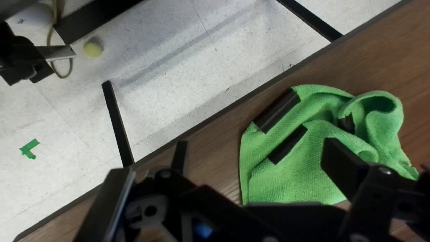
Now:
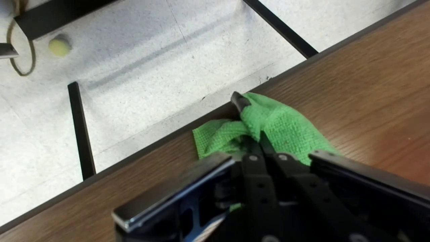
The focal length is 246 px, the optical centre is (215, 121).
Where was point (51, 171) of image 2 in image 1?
[90, 165]
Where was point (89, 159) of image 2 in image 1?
[128, 150]
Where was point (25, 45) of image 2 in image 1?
hidden
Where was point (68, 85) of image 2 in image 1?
[102, 84]
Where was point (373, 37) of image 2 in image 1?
[402, 12]
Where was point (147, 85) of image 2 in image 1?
[174, 80]
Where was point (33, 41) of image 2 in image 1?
[70, 45]
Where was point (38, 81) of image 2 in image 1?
[76, 82]
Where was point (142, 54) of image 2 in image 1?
[167, 50]
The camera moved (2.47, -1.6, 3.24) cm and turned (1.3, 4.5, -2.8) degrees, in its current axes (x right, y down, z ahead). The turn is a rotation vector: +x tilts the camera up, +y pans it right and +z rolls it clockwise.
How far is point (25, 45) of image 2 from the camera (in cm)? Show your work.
In image 1: hidden, so can't triangulate
Estimated depth ~ 79.6 cm
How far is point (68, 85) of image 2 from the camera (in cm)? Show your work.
In image 1: (102, 84)
Lens distortion: small
Corrected for the turn = (102, 84) rotated by (-1.3, -4.5, 2.8) degrees = (80, 82)
Shift in x = 80 - 68 = 12 px
Pixels from centre = 80 - 215 = -135 px
Depth = (focal length * move right - pixels from centre * move ahead) / shift = (246 * 2.47 - (-135) * 3.24) / 12 = (607.62 - (-437.4)) / 12 = 1045.02 / 12 = 87.1 cm
